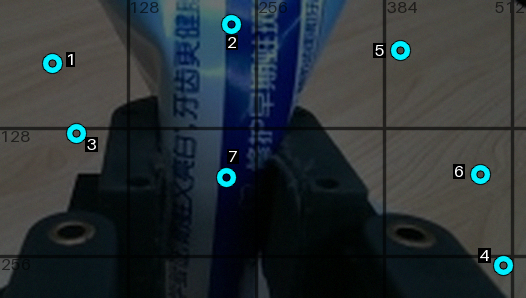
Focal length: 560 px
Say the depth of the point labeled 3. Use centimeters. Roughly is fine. 31
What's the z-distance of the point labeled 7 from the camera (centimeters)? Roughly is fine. 8
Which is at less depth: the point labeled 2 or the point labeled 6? point labeled 2
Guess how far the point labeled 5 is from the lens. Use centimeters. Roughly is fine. 44
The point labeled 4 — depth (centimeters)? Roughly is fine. 34
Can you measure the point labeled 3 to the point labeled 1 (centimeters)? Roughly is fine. 6
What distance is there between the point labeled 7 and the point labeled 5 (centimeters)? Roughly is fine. 38
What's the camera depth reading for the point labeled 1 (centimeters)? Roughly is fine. 34
